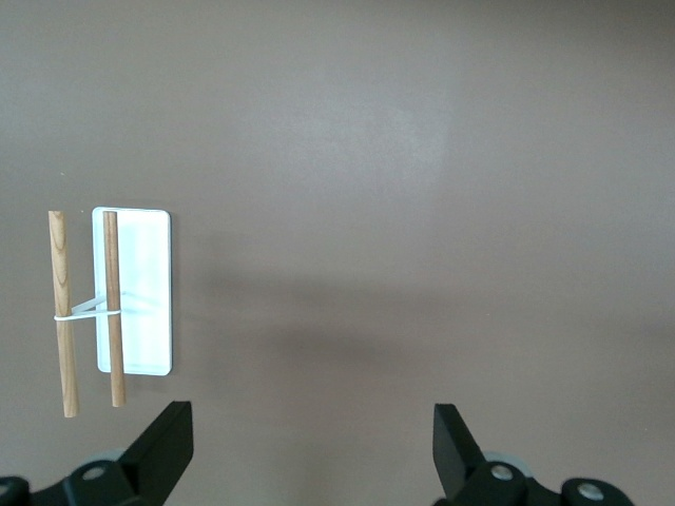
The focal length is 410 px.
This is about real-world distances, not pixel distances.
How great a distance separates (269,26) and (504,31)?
297 millimetres

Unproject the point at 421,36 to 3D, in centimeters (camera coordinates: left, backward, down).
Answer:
(-10.2, -51.3, -28.0)

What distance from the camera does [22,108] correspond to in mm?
539

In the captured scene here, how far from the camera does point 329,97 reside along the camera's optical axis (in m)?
0.53

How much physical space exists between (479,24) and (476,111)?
10.4 cm

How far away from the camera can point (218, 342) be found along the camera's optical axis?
0.59 meters

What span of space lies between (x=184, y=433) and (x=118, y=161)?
51.0 centimetres

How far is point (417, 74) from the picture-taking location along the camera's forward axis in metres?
0.52

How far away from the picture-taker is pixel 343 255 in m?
0.56

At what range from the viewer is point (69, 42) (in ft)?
1.72

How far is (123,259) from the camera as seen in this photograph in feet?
1.85

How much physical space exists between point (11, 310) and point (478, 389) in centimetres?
69.1

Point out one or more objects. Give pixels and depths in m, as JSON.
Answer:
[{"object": "rack", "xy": [132, 296], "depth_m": 0.573}]

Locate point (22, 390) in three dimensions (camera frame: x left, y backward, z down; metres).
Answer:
(0.482, -0.614, 0.202)

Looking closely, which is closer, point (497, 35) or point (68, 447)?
point (497, 35)

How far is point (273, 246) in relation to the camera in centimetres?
56.4

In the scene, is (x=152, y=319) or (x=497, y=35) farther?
(x=152, y=319)
